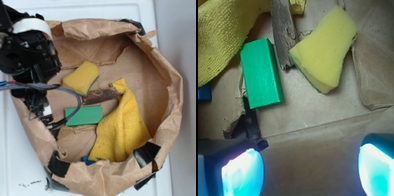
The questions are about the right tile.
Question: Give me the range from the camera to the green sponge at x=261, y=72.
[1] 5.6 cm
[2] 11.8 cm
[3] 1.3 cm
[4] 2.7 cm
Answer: 2

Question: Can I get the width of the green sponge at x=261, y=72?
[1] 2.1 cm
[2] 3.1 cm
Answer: 2

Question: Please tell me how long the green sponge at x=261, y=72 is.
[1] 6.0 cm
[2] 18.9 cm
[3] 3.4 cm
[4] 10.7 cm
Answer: 1

